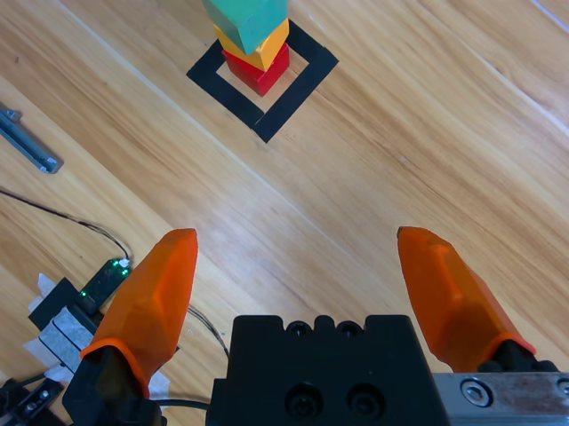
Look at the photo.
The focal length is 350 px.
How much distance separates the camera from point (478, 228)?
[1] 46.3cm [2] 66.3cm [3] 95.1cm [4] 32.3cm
4

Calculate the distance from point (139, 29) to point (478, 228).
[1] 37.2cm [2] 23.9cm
1

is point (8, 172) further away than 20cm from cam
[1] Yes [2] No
1

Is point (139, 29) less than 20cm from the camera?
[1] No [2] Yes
1

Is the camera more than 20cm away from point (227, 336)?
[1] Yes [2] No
1

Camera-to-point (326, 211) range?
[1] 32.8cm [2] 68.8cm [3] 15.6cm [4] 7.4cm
1

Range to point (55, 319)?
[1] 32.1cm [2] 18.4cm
1

